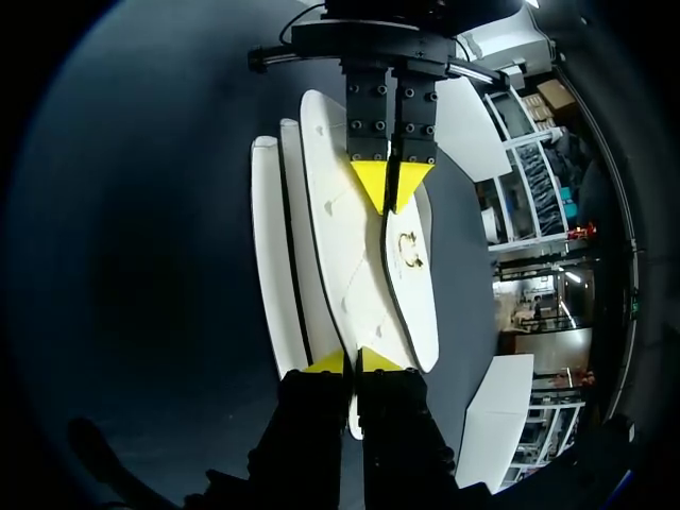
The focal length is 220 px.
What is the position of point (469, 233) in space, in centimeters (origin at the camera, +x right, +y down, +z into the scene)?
(27.5, -7.1, 47.2)

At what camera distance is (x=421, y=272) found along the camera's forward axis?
0.171 metres

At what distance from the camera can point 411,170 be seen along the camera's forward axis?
4.98 inches

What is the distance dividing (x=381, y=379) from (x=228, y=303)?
3.73 inches

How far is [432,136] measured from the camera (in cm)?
11.5

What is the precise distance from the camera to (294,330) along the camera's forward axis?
0.134 meters

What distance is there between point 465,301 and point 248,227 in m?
0.400

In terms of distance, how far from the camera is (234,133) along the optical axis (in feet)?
0.414

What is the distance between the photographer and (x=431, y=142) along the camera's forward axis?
116 mm

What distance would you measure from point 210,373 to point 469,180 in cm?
73.6

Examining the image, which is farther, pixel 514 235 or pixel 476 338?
pixel 514 235

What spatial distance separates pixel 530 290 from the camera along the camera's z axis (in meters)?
2.980

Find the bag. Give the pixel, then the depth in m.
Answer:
(345,256), 0.117 m

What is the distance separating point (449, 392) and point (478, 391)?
8.01 inches

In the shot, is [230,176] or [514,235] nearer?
[230,176]

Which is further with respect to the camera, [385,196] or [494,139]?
[494,139]

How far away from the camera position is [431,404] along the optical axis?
0.263 metres

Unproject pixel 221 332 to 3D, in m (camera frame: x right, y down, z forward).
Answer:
(-0.075, 0.040, 0.110)
